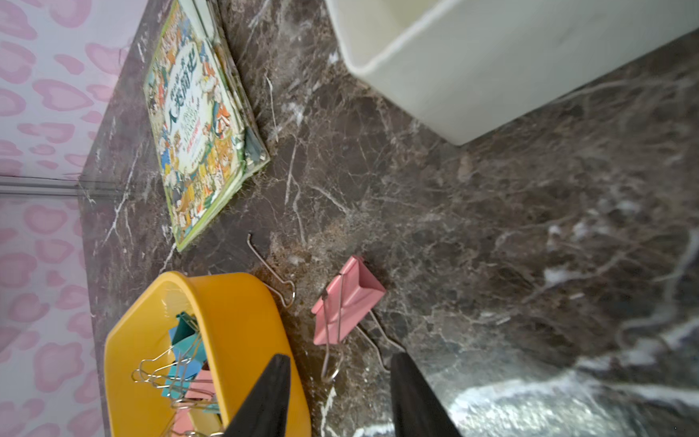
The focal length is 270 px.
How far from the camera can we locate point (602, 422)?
109 mm

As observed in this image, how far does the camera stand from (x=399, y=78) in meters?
0.065

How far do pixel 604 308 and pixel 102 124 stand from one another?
71.6 centimetres

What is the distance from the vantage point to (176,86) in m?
0.296

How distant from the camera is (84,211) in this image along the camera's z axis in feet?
1.931

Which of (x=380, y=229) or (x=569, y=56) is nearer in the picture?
(x=569, y=56)

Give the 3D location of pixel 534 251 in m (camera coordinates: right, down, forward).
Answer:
(0.079, 0.013, 0.119)

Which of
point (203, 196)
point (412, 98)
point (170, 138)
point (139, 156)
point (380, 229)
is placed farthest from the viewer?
point (139, 156)

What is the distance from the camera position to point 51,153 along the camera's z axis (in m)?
0.544

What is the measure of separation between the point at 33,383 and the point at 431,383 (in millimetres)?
799

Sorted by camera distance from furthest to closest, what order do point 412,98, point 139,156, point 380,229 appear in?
point 139,156
point 380,229
point 412,98

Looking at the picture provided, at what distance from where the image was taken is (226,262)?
0.833 feet

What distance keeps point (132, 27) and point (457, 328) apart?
581mm

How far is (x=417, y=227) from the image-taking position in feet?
0.483

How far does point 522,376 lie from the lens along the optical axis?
123 millimetres

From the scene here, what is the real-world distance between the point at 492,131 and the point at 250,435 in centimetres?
13.8

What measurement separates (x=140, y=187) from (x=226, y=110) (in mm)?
260

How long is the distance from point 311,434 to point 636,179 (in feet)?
0.745

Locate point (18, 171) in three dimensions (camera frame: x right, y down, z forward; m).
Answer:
(-0.735, -0.098, 0.554)

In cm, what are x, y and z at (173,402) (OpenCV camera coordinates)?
(-19.6, 19.1, 28.9)

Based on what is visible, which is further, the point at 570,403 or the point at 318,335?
the point at 318,335

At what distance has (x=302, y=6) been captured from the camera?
190 millimetres
